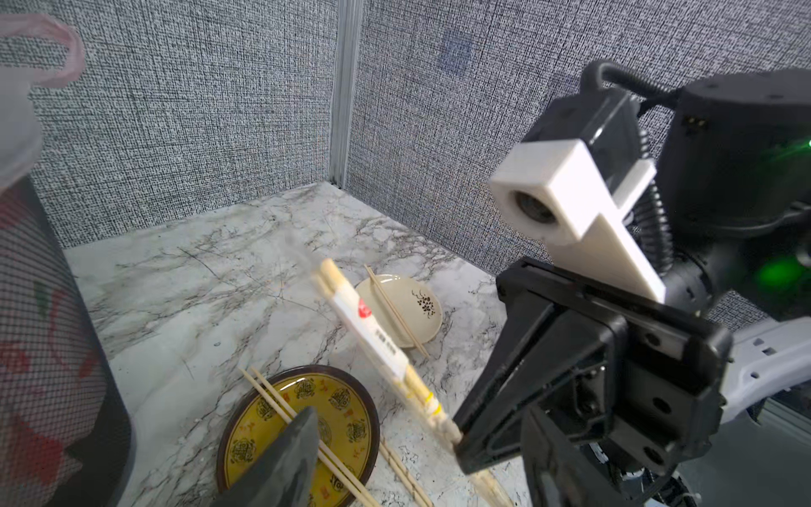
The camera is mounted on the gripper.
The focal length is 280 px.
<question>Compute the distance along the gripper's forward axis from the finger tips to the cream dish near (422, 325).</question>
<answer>Around 296 millimetres</answer>
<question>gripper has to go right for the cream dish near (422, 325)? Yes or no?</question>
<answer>Yes</answer>
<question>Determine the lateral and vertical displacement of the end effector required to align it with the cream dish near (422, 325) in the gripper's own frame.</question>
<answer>Right 12 millimetres; down 206 millimetres</answer>
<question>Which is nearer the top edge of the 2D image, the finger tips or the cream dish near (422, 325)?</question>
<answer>The cream dish near (422, 325)</answer>
